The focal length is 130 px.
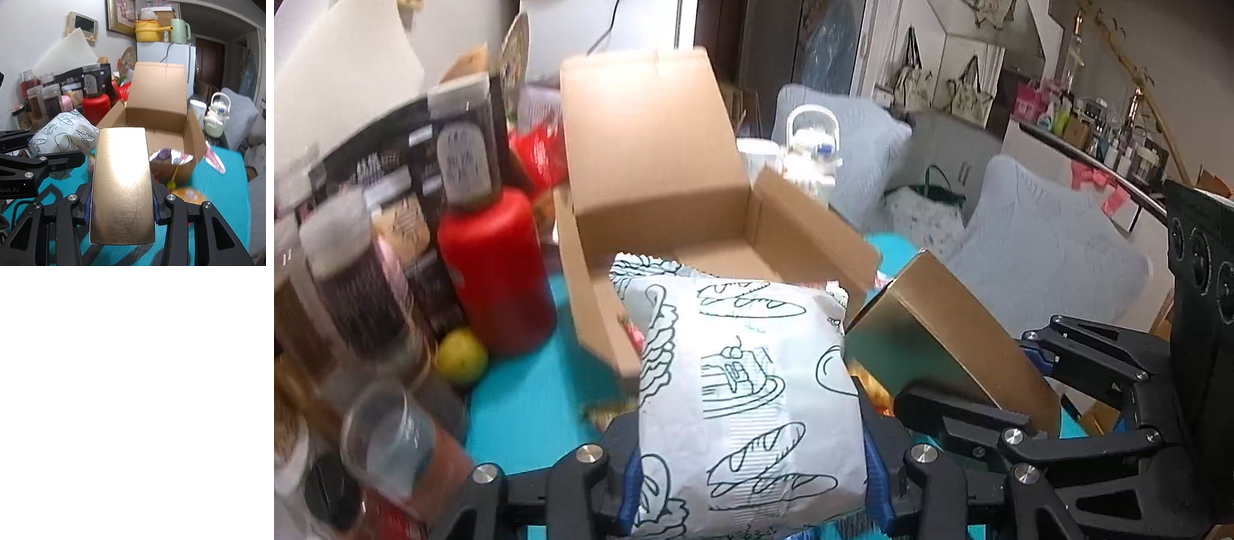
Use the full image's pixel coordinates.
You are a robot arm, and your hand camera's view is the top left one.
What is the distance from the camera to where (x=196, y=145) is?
28.8 centimetres

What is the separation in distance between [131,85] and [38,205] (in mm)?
503

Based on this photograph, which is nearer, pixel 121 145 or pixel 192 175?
pixel 121 145

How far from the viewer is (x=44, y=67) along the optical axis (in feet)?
1.185

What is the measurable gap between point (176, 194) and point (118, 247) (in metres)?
0.164

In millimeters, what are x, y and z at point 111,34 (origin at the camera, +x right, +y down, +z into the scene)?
(-135, -716, 699)

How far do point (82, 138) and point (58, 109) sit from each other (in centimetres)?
27.5

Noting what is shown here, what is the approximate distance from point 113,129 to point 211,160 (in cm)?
37.6

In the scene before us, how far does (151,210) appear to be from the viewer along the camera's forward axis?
0.079m

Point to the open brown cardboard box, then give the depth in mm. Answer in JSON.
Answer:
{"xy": [157, 114], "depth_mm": 461}

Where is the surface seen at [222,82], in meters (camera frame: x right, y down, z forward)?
(2.638, -1.481, 2.769)

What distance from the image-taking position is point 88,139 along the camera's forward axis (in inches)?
5.06

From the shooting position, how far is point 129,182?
0.093m

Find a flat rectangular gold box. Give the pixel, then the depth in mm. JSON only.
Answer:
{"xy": [122, 182], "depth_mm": 92}

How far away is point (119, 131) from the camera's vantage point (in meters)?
0.121

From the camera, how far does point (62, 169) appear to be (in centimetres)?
10.2

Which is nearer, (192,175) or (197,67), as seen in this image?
(192,175)

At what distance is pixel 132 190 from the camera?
8.9cm

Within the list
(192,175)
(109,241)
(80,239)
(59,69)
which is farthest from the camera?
(59,69)
